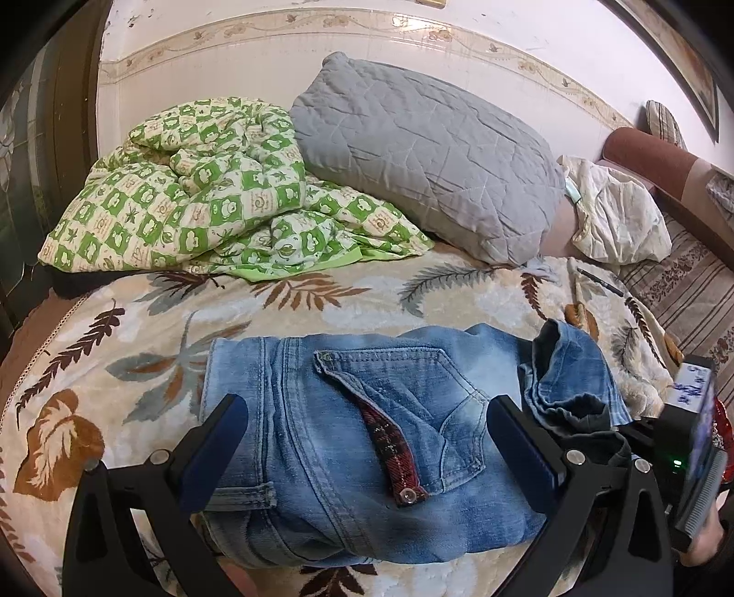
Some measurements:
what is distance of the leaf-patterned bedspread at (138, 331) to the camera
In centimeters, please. 25.2 cm
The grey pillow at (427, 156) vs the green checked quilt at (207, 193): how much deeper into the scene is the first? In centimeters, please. 8.1 cm
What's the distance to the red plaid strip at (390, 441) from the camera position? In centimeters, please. 15.2 cm
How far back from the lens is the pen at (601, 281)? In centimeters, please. 51.7 cm
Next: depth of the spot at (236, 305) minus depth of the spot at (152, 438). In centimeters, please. 14.1 cm
